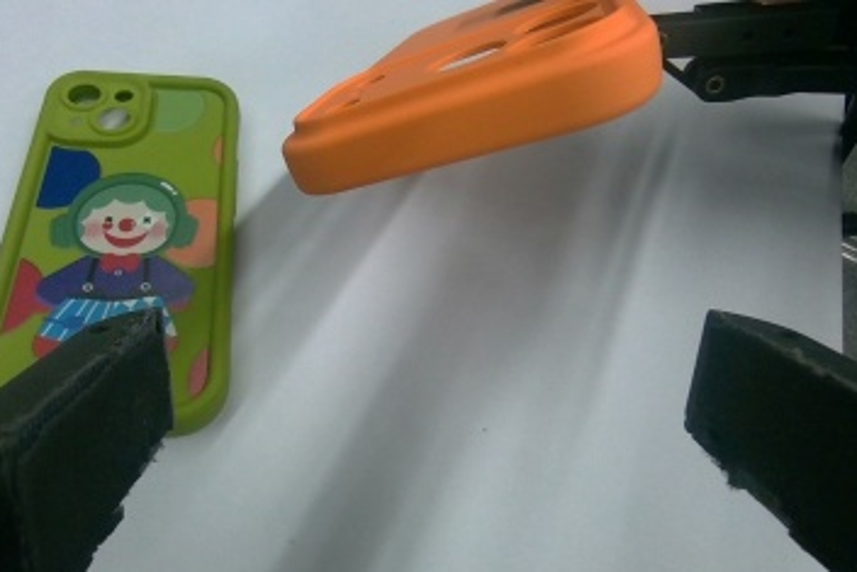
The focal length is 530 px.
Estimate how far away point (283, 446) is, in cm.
17.0
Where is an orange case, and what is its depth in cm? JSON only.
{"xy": [524, 69], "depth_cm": 11.7}
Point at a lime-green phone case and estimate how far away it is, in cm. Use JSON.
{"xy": [115, 249], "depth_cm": 18.2}
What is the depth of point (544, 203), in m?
0.24
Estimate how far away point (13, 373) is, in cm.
15.7
